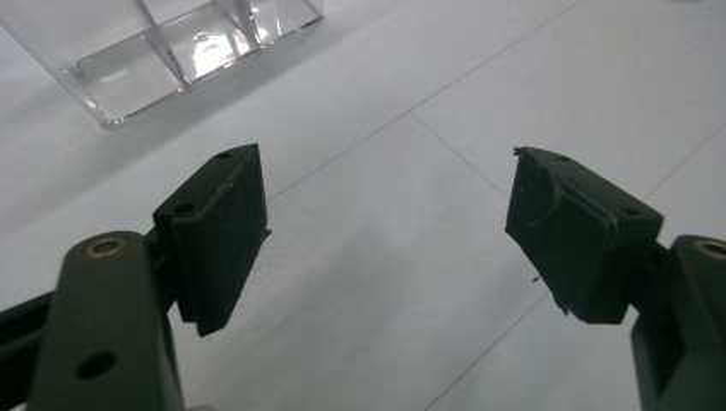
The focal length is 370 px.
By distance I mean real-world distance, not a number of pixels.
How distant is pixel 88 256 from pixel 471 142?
0.459 ft

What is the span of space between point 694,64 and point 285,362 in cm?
22.4

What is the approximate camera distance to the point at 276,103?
0.576 feet

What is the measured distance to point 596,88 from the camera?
17.1 cm

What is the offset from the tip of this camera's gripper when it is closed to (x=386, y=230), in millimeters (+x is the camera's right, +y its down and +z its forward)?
(4, 14, 35)

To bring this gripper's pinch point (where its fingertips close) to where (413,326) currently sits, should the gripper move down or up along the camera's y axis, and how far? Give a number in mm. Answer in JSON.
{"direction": "down", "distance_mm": 45}

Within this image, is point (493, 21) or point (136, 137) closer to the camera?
point (136, 137)

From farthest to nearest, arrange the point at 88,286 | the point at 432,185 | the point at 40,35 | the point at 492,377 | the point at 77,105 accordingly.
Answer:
the point at 40,35, the point at 77,105, the point at 432,185, the point at 492,377, the point at 88,286

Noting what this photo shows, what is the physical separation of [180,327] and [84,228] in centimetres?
6.2

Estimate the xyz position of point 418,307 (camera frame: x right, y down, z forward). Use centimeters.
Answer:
(1.9, 3.5, 12.8)

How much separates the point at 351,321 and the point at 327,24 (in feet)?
0.52

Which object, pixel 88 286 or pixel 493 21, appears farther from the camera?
pixel 493 21

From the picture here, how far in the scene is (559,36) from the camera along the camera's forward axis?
18.9 cm

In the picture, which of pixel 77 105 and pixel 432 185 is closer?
pixel 432 185

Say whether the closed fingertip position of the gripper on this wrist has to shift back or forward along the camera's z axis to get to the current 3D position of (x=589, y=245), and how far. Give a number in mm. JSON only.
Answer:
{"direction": "back", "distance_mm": 29}

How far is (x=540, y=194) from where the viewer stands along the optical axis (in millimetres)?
96

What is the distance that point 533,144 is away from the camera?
160 mm

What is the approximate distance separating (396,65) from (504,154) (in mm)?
71

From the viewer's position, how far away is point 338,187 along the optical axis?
0.15 m

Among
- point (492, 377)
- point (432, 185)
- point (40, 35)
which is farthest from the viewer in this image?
point (40, 35)

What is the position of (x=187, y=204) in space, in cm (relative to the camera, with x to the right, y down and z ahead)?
(-3.7, 0.0, 7.8)

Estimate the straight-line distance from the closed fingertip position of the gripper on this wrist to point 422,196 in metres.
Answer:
0.05

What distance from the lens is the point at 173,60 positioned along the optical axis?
0.632 feet

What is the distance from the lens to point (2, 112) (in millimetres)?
179

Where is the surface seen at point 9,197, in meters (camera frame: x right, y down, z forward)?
(-0.148, -0.003, 0.154)

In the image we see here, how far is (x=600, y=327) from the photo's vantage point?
4.85 inches

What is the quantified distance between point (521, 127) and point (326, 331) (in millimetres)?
120
